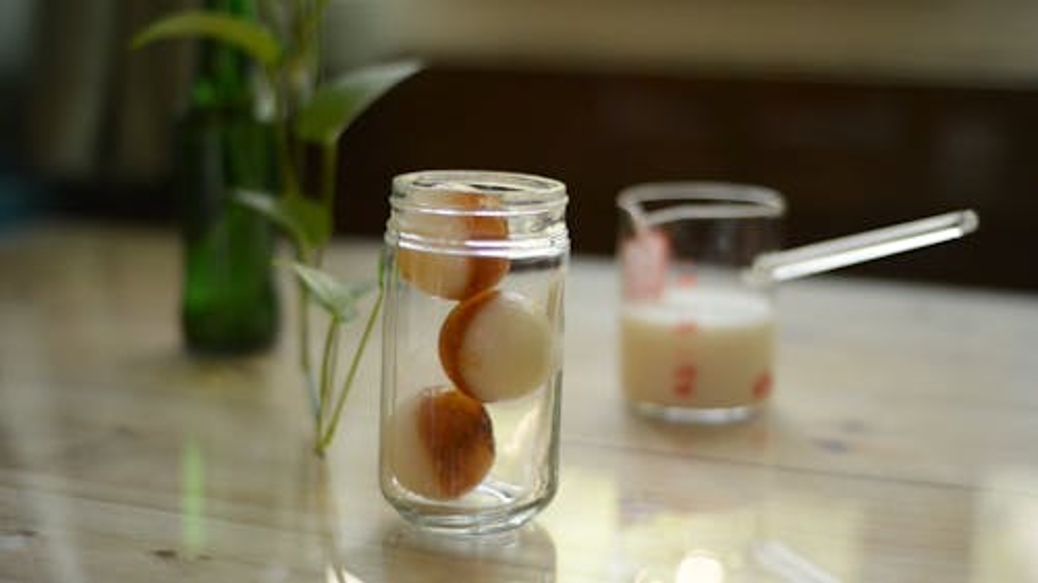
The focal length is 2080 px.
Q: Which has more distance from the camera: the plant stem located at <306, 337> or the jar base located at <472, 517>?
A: I think the plant stem.
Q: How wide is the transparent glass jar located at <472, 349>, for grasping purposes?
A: Around 2.6 inches across.
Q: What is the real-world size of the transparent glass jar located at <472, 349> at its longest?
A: 5.4 inches, roughly.
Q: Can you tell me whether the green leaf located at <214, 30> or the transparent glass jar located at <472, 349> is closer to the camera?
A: The transparent glass jar, I think.
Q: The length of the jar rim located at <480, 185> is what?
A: Roughly 2.6 inches.
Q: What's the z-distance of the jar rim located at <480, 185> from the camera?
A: It's 31.8 inches away.
